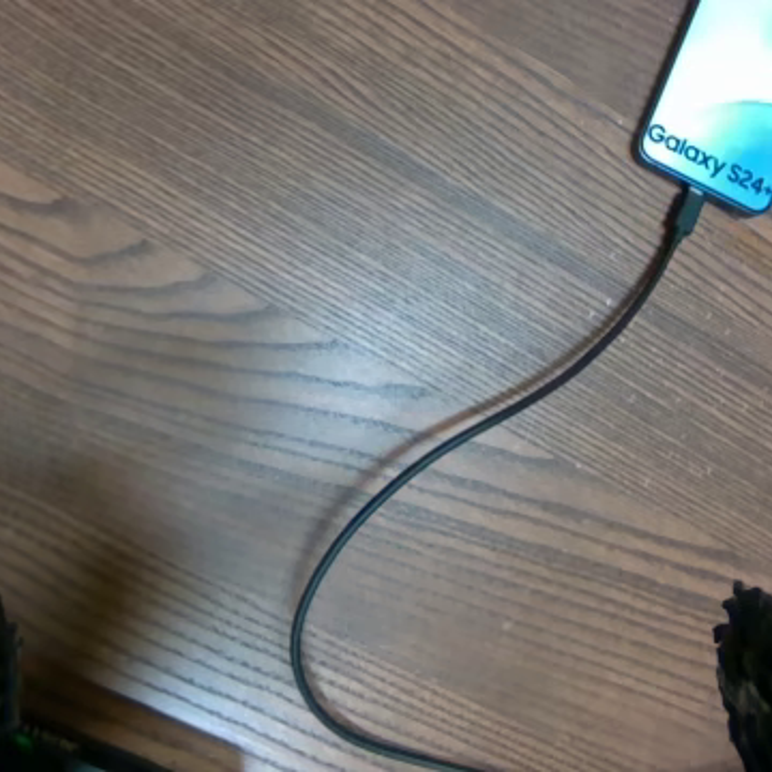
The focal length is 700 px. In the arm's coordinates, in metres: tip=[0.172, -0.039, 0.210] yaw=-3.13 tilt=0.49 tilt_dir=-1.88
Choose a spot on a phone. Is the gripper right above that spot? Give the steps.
Phone: at (745, 76)
Going straight down, the gripper lands at: (264, 465)
Offset right in the image: about 0.230 m
Offset up in the image: about 0.188 m
Image right, in the arm's axes = (cos(yaw), sin(yaw)) = (cos(-3.13), sin(-3.13)) = (-1.000, -0.012)
Image up, in the arm's axes = (-sin(yaw), cos(yaw)) = (0.012, -1.000)
Move = offset right * image right + offset up * image up = 0.230 * (-1.000, -0.012) + 0.188 * (0.012, -1.000) = (-0.228, -0.191) m
Goal = tip + move = (0.172, -0.039) + (-0.228, -0.191) = (-0.056, -0.230) m
Length of the move = sqrt((-0.228)^2 + (-0.191)^2) = 0.297 m
Lined up (within 0.02 m)? 0.297 >= 0.02, so no
